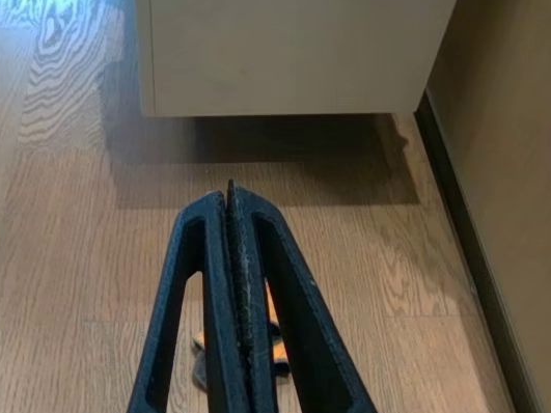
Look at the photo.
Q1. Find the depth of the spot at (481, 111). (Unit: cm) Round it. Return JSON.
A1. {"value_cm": 91}

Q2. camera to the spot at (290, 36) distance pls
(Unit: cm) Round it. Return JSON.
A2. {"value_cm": 85}

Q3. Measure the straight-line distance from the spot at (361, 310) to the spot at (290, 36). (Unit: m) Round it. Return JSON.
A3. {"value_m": 0.36}

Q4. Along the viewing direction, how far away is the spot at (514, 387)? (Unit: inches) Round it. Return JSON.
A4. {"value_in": 32}

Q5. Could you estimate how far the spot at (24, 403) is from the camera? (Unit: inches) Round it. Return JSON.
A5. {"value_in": 29}

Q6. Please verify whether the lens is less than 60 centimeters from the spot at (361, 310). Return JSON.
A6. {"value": false}

